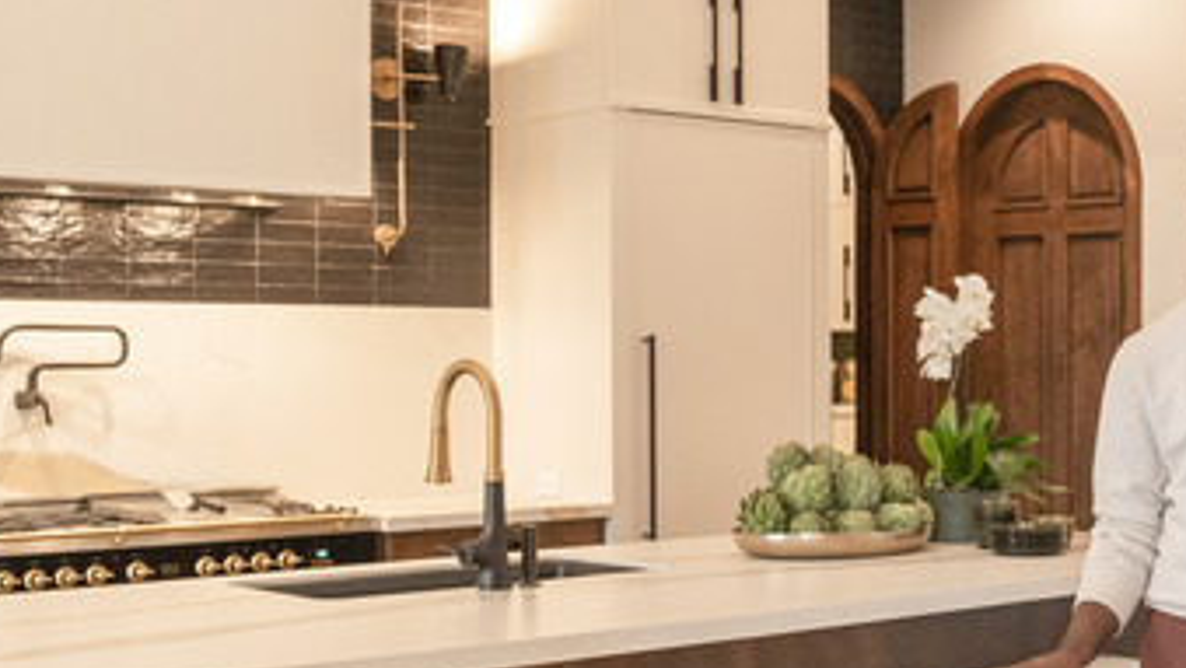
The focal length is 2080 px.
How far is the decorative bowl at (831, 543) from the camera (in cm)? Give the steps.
Edges: (736, 547), (929, 543)
Real span ≈ 35.5 cm
Apparent span = √((929 − 736)² + (547 − 543)²) = 193 px
Depth = focal length × real span / apparent span = 2080 × 35.5 / 193 = 382.6 cm
